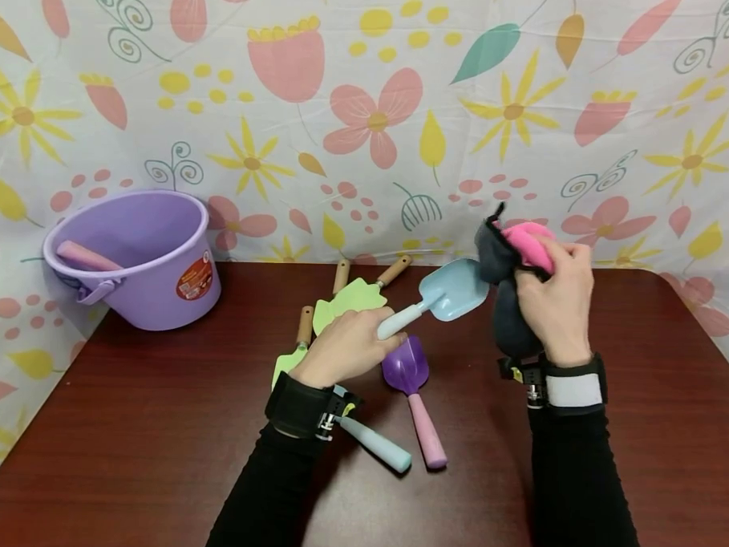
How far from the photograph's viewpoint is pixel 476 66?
1.415ft

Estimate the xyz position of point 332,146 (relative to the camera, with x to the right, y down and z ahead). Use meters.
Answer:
(-0.044, -0.196, 0.529)

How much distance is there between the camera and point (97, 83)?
48.7 centimetres

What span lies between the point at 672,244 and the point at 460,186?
403mm

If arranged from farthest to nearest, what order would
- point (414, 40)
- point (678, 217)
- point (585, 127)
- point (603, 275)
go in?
point (603, 275) → point (678, 217) → point (585, 127) → point (414, 40)

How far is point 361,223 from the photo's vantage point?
0.65 m

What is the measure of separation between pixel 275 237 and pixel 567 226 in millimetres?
506

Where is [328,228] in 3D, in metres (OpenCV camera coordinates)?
(-0.062, -0.086, 0.661)

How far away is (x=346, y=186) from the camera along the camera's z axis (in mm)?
585

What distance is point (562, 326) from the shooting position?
14.29 inches

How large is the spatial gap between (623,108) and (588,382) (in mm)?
355

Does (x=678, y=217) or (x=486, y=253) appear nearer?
(x=486, y=253)

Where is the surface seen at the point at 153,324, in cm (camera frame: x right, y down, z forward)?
(-34.2, 9.0, 62.7)

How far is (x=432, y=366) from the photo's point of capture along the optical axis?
1.925 ft

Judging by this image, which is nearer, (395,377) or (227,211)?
(395,377)

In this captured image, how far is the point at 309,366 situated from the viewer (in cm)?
39.0

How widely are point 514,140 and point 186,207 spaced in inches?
23.05

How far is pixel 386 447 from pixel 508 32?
0.54 m

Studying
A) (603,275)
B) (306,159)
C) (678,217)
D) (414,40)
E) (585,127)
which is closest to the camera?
(414,40)

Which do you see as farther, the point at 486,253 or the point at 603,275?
the point at 603,275

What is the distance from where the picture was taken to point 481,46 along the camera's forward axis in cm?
41.4

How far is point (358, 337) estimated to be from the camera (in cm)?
41.0

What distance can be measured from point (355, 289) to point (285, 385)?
31.3cm
